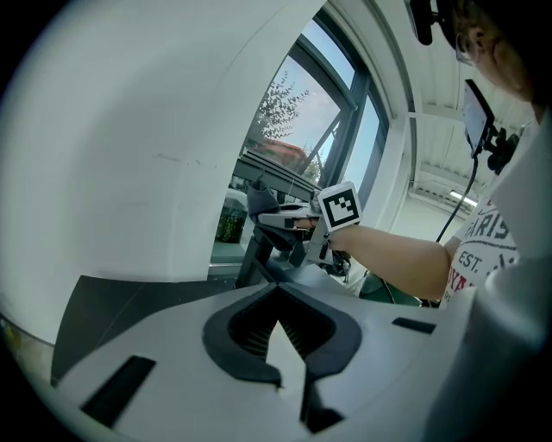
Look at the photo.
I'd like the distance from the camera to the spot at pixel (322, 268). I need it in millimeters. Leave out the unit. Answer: 1380
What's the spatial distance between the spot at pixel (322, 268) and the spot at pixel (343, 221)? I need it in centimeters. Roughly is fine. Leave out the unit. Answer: 136
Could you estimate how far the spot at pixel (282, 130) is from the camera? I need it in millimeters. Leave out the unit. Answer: 609
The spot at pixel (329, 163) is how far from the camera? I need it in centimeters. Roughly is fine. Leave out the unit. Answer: 90
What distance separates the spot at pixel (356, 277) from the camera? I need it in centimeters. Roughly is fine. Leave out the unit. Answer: 162
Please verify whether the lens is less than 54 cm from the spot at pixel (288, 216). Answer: yes
